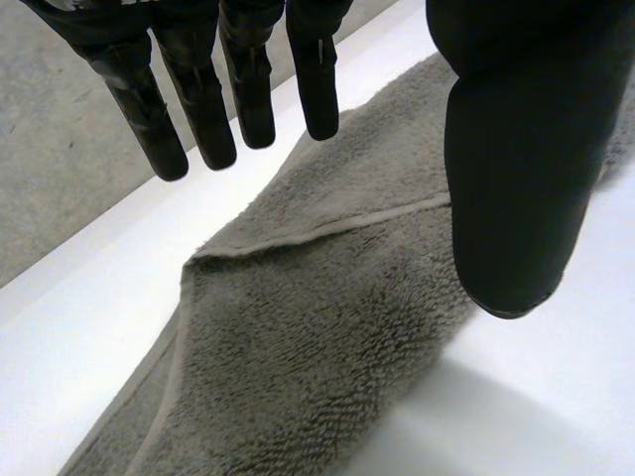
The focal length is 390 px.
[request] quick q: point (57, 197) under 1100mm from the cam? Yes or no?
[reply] Yes
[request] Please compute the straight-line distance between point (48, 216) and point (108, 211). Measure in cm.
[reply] 7.6
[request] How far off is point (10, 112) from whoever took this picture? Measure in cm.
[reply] 49.7
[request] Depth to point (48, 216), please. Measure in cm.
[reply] 54.3
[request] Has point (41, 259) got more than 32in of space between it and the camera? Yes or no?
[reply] No
